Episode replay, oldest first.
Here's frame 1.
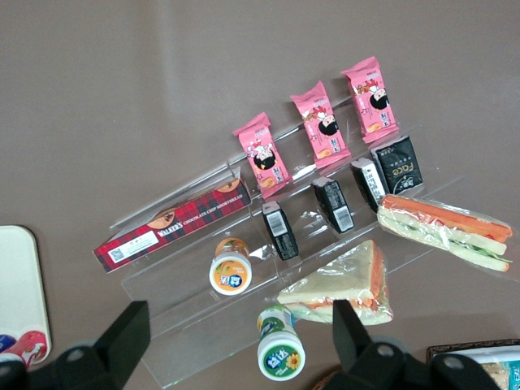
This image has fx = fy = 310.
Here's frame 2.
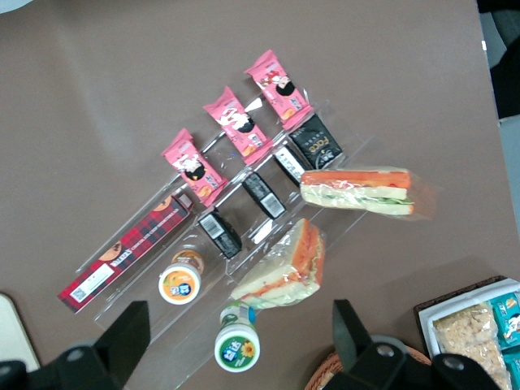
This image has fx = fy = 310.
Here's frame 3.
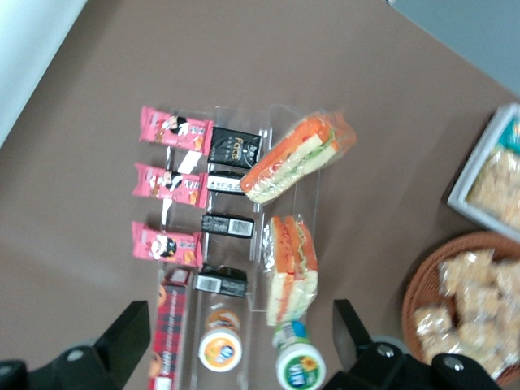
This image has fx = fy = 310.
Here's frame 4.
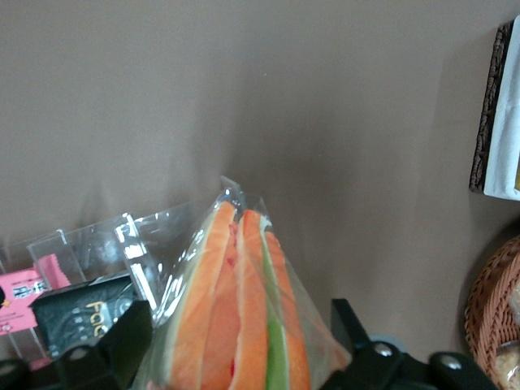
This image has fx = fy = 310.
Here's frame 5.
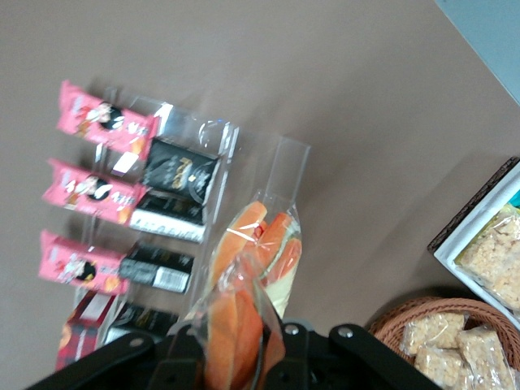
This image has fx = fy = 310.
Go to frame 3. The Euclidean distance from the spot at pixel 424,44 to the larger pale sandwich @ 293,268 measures 0.514 metres.
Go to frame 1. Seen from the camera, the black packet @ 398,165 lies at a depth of 0.442 metres.
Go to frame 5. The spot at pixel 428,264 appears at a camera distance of 0.527 metres.
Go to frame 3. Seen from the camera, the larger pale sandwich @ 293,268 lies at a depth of 0.340 metres.
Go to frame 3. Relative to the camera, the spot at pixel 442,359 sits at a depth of 0.091 metres.
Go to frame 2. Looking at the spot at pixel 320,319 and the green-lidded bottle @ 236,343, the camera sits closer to the green-lidded bottle @ 236,343.
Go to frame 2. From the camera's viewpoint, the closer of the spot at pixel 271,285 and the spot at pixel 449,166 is the spot at pixel 271,285.
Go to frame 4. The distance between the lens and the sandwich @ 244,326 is 0.137 metres.
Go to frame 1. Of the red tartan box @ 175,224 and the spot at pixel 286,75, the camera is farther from the spot at pixel 286,75.
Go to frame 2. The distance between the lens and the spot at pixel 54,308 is 0.589 metres.
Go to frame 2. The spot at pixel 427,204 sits 0.358 metres from the camera.
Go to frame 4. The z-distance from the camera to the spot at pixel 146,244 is 0.329 metres.
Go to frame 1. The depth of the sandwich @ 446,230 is 0.361 metres.
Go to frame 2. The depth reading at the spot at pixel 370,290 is 0.631 metres.
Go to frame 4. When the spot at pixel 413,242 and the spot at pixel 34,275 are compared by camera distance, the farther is the spot at pixel 413,242.
